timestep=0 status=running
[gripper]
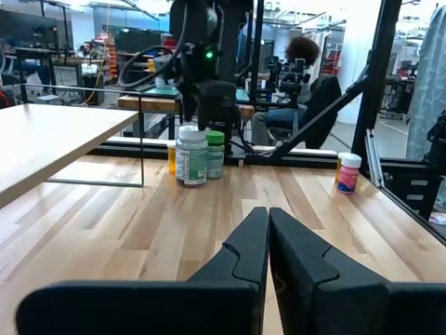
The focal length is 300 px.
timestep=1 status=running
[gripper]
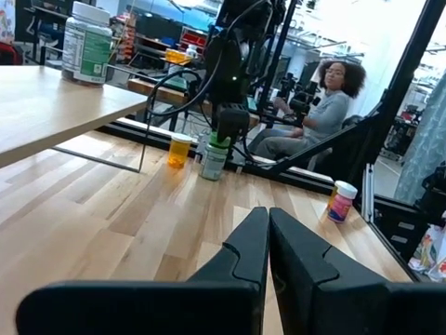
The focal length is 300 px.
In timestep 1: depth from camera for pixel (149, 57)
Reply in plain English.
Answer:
4180 mm from the camera.
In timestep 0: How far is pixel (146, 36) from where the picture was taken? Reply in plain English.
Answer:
Roughly 4051 mm from the viewpoint.
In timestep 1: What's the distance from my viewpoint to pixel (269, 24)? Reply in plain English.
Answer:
Looks like 533 mm.
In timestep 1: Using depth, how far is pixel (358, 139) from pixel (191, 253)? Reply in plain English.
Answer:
578 mm or so.
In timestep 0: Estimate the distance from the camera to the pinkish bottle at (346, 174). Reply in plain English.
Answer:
Looks like 640 mm.
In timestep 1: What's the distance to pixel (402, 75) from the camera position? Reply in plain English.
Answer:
About 683 mm.
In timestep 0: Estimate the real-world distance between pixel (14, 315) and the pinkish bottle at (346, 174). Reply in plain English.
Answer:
595 mm
